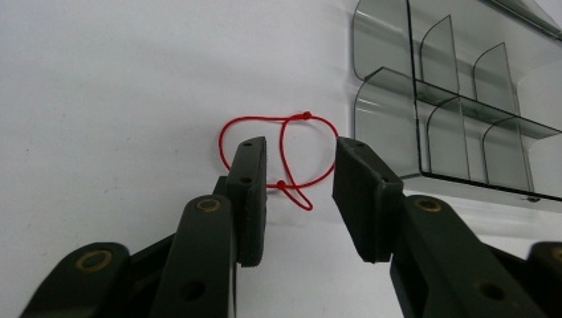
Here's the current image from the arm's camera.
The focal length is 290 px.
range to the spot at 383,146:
6.7 in.
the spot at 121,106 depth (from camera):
4.7 in.
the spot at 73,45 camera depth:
4.6 in.
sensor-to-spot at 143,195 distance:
4.6 in.
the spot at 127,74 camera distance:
4.9 in.
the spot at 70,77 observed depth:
4.5 in.
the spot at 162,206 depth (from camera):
4.7 in.
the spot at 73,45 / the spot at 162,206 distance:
3.0 in.
